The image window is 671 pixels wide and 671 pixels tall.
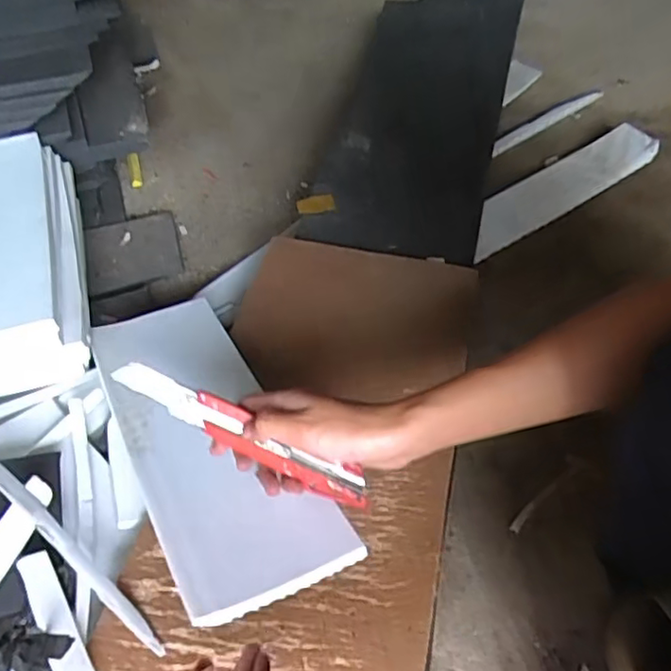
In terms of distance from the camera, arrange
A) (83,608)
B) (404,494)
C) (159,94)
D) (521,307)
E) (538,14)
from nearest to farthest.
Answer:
(83,608) → (404,494) → (521,307) → (159,94) → (538,14)

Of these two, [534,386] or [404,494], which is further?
[404,494]

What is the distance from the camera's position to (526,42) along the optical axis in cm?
112.2

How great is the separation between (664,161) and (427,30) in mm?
534

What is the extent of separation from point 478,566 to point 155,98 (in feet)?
2.842

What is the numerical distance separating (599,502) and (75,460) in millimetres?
466

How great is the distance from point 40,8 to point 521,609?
71.6 centimetres

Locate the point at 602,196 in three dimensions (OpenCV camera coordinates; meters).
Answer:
(0.380, -0.198, 0.869)

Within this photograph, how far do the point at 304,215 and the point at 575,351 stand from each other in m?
0.416

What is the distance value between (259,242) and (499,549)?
1.503 feet

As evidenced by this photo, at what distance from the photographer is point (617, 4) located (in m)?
1.372

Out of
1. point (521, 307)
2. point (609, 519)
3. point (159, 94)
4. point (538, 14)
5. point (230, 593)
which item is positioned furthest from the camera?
point (538, 14)

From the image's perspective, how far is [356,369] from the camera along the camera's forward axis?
1.850ft

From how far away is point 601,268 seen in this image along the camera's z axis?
75.0 centimetres

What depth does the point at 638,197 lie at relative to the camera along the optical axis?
2.846 feet

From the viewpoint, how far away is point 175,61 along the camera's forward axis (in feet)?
3.589

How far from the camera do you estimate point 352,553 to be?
40.0cm

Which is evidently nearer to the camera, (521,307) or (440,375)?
(440,375)

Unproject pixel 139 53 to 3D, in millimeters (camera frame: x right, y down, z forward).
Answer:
(-315, -453, 981)

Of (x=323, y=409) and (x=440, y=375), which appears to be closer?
(x=323, y=409)

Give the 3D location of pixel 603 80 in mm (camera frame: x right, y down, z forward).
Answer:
(474, -451, 1080)

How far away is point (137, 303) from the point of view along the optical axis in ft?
2.260

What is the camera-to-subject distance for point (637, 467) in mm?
544
